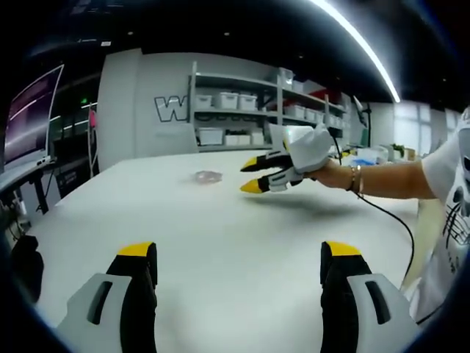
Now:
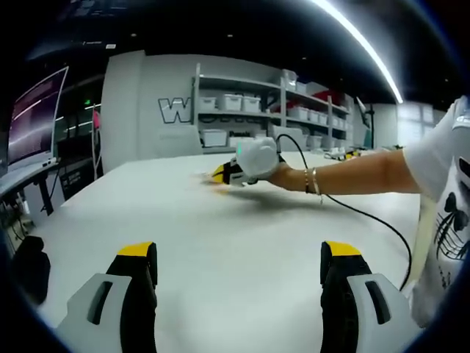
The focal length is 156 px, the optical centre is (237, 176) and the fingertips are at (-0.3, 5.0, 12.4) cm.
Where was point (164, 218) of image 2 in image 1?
[160, 218]
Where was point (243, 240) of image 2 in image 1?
[241, 243]
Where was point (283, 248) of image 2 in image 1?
[283, 251]
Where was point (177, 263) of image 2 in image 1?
[176, 262]
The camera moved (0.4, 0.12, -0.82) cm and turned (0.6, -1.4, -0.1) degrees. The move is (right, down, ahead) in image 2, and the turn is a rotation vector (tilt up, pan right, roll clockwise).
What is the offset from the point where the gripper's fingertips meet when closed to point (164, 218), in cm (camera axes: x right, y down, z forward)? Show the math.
In image 1: (160, 218)
Lens distortion: too large to triangulate
Estimated depth ≈ 25.3 cm
Right of the camera ≈ -13.2 cm
Down from the camera ≈ 7.6 cm
Offset = (right, down, depth) − fingertips = (-13.2, 7.6, 25.3) − (-0.3, 5.0, 12.4) = (-12.9, 2.6, 12.9) cm
Would the fingertips close on that exact spot? no
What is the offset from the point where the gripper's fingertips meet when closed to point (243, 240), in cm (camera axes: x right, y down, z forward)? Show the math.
In image 1: (241, 243)
Lens distortion: small
Without the rotation = (241, 243) rotated by (-0.6, 1.4, 0.1) degrees = (245, 245)
Disparity in y = 245 − 240 = 5 px, too small to triangulate
Estimated depth ≈ 20.3 cm
Right of the camera ≈ 0.8 cm
Down from the camera ≈ 9.0 cm
Offset = (right, down, depth) − fingertips = (0.8, 9.0, 20.3) − (-0.3, 5.0, 12.4) = (1.1, 4.0, 7.9) cm
Would the fingertips close on that exact spot? no
